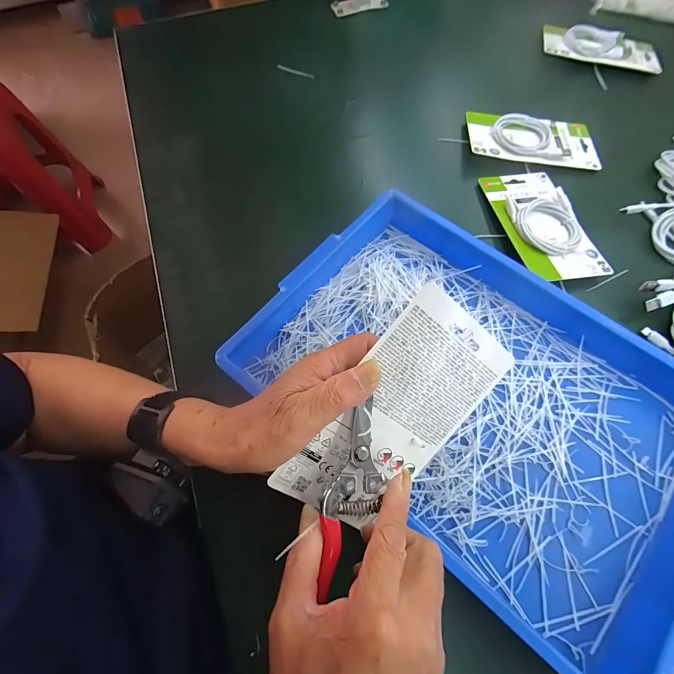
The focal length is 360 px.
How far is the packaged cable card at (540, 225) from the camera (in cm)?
43.8
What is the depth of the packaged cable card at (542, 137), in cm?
48.5
